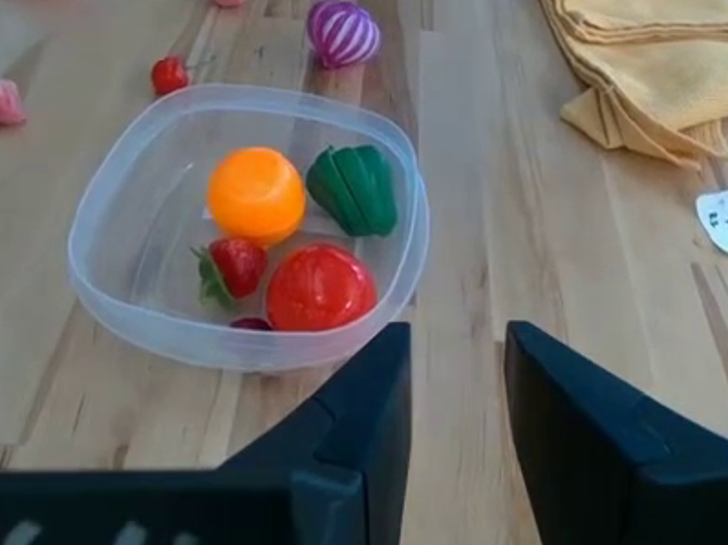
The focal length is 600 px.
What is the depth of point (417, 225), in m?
0.37
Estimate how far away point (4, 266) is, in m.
0.31
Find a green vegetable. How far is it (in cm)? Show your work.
Location: (348, 178)
Opposite edges: (346, 149), (354, 234)
Apparent size = √((354 − 346)² + (234 − 149)²) = 85 px
Physical size ≈ 4.9 cm
Depth = focal length × physical size / apparent size = 600 × 4.9 / 85 = 34.6 cm
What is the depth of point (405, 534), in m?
0.26
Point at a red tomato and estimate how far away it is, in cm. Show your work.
Location: (319, 282)
Opposite edges: (267, 287), (374, 287)
Apparent size = 374 − 267 = 107 px
Physical size ≈ 5.1 cm
Depth = focal length × physical size / apparent size = 600 × 5.1 / 107 = 28.6 cm
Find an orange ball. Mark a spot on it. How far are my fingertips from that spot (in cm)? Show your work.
Where the fingertips would meet: at (464, 349), depth ≈ 10.9 cm
Orange ball: at (255, 187), depth ≈ 30.6 cm
Ahead = object depth − fingertip depth = 30.6 − 10.9 = 19.7 cm
Right of the fingertips ≈ -8.9 cm
Down from the fingertips ≈ -5.0 cm
Distance = √(ahead² + right² + down²) = √(19.7² + (-8.9)² + (-5.0)²) = 22.2 cm
